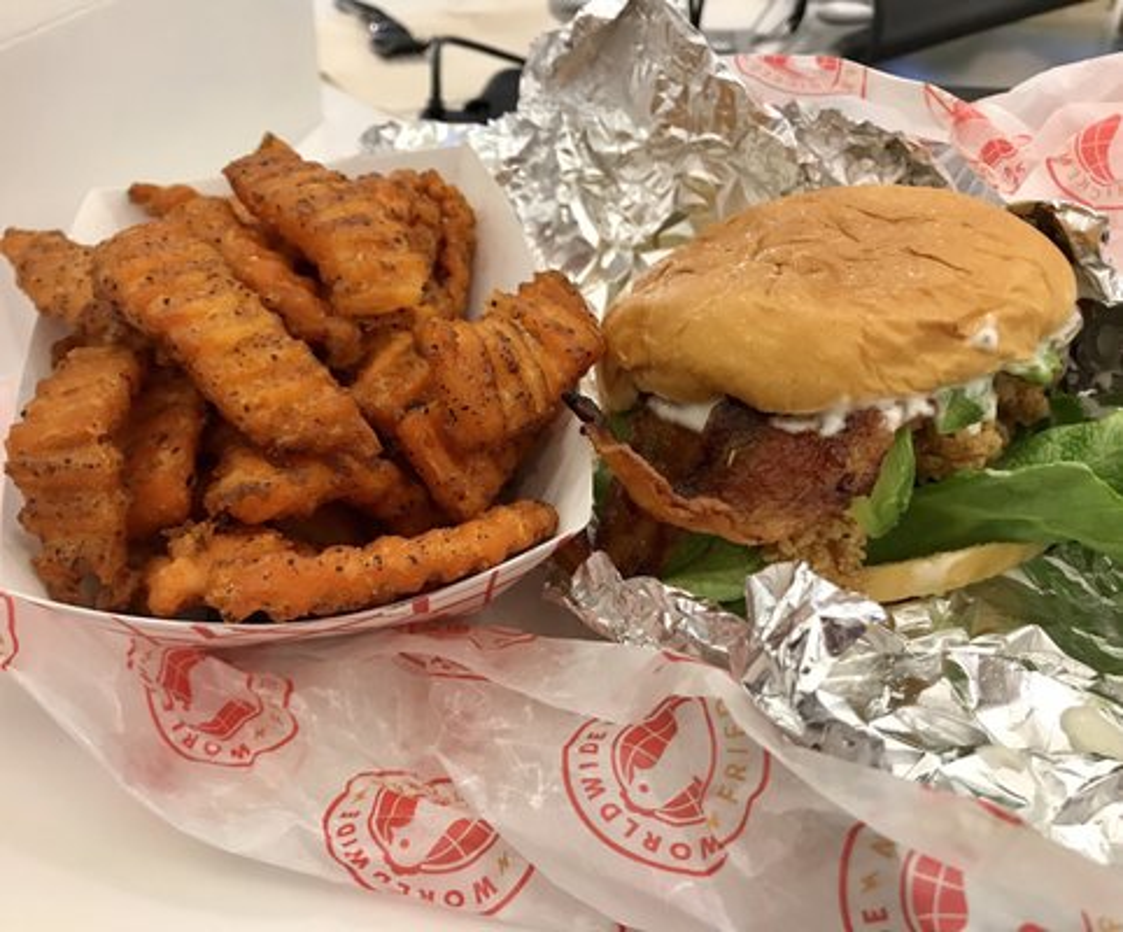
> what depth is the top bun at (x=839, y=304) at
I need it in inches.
About 16.2 inches
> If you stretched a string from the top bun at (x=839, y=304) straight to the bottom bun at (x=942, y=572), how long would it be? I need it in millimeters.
About 67 millimeters
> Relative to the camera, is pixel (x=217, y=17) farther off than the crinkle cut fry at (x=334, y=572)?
Yes
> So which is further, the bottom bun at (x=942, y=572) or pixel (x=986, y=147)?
Pixel (x=986, y=147)
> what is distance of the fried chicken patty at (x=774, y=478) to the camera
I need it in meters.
About 0.411 meters
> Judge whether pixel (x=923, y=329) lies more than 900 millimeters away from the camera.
No
